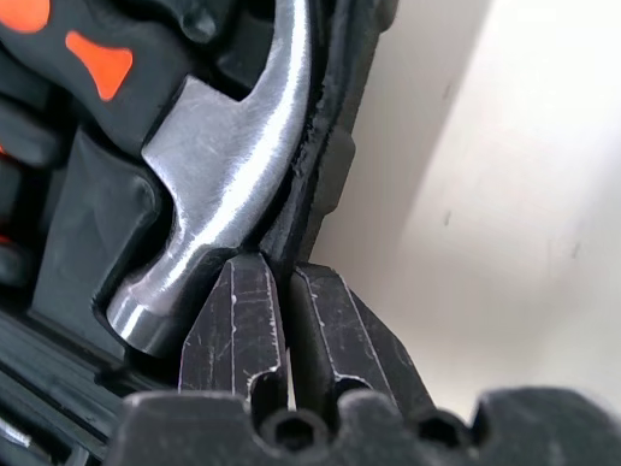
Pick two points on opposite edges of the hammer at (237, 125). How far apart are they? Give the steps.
True size ≈ 8.1 cm
Edges: (112, 326), (310, 10)
Size in the image = √((310 - 112)² + (326 - 10)²) = 373 px
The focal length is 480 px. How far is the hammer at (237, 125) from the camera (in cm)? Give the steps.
Depth = focal length × true size / size in the image = 480 × 8.1 / 373 = 10.4 cm
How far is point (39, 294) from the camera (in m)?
0.126
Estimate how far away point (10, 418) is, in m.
0.131
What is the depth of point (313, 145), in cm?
9.6
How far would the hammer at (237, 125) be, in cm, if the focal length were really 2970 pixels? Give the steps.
Depth = focal length × true size / size in the image = 2970 × 8.1 / 373 = 64.5 cm
